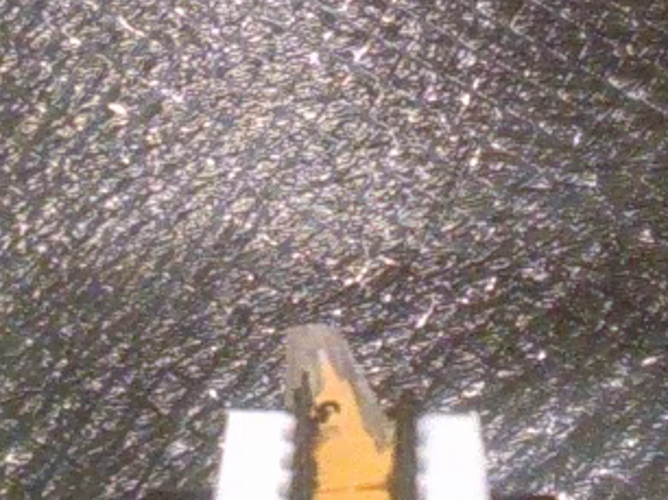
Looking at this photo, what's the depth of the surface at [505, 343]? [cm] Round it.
Somewhere near 30 centimetres.
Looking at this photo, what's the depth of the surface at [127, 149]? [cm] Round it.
Somewhere near 31 centimetres.
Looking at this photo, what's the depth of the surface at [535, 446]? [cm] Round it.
Somewhere near 30 centimetres.
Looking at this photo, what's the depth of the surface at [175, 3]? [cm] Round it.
Somewhere near 31 centimetres.
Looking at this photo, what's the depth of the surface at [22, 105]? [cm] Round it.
Somewhere near 31 centimetres.
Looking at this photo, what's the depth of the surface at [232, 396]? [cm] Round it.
Somewhere near 30 centimetres.
